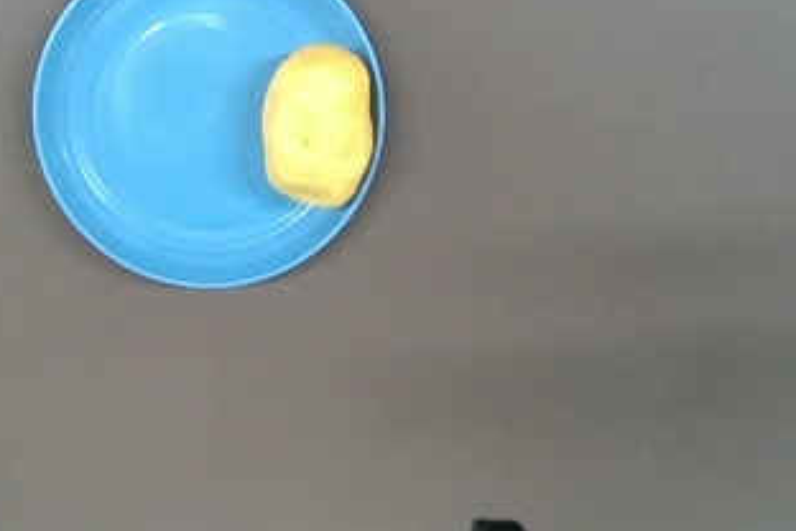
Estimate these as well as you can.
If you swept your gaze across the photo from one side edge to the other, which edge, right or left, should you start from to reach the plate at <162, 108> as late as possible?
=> right
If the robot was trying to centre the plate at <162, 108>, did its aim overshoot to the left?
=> no
